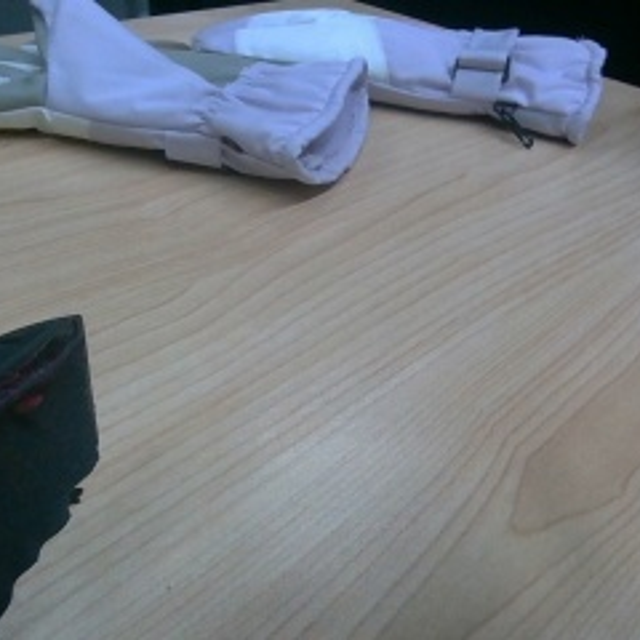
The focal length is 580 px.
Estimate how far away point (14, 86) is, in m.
0.278
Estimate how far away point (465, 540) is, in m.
0.138
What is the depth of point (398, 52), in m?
0.333
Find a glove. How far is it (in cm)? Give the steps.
Position in the image: (508, 76)
Opposite edges: (193, 40), (599, 99)
Apparent size = sqrt((599 - 193)**2 + (99 - 40)**2) = 410 px
Real size ~ 24.3 cm
Depth = focal length * real size / apparent size = 580 * 24.3 / 410 = 34.4 cm
